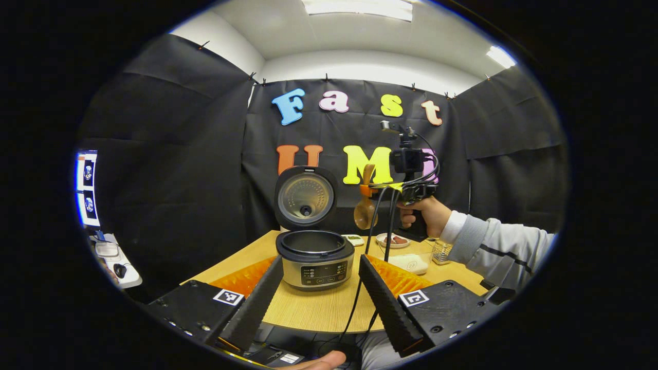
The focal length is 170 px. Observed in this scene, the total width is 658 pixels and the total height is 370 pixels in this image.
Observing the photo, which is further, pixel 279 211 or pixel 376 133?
pixel 376 133

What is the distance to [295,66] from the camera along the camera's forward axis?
1213 mm

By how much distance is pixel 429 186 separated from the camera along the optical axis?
0.27 m

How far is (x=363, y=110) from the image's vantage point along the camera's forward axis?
3.649 feet

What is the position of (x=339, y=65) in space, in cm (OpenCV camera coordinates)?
(10.0, -131.7, 116.5)

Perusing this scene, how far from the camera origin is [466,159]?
100.1cm

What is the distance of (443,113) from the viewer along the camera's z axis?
41.60 inches

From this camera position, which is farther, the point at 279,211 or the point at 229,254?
the point at 229,254

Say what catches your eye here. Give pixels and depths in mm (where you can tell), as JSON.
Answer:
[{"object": "small clear holder", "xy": [441, 252]}, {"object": "white box", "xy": [409, 263], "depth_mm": 429}, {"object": "rice cooker", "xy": [314, 259], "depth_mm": 357}, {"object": "small tray", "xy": [354, 238], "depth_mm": 865}, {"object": "wooden spoon", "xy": [365, 212]}]

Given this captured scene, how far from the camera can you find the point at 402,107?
43.25 inches

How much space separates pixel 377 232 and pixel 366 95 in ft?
3.90

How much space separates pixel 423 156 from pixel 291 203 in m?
0.43

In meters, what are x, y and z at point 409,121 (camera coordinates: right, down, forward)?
(0.641, -0.587, 1.092)

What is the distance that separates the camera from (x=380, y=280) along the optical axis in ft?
0.32

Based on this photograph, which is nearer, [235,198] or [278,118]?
[235,198]

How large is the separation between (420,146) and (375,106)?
0.49 meters

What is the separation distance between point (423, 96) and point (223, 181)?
1.78 meters

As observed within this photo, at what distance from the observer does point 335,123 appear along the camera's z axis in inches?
43.67
